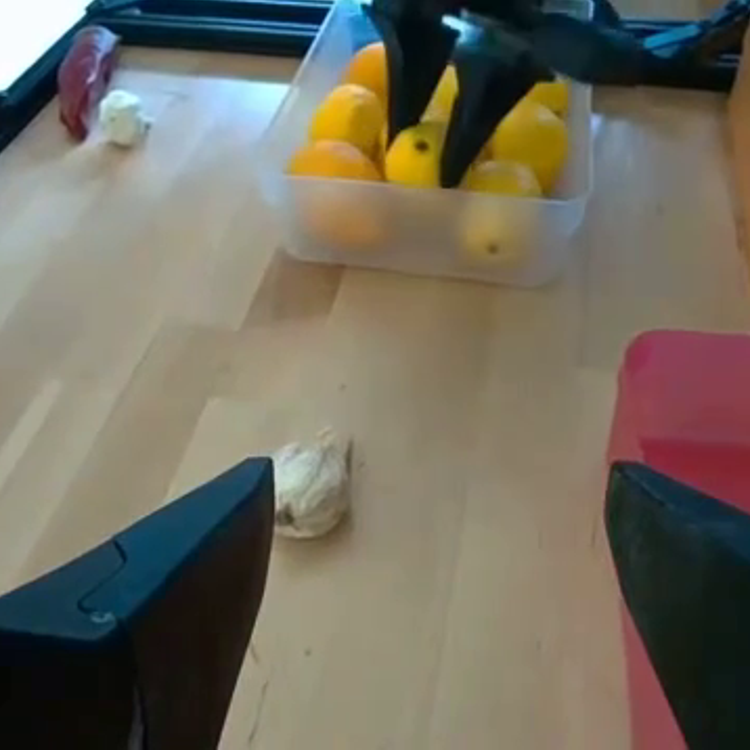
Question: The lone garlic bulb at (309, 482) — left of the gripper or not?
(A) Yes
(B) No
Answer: (A)

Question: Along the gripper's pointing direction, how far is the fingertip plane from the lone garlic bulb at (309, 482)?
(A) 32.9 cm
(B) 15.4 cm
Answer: (B)

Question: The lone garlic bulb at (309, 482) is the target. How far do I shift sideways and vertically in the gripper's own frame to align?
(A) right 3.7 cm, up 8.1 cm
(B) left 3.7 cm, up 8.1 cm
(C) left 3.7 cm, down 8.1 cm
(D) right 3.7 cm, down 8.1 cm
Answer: (C)

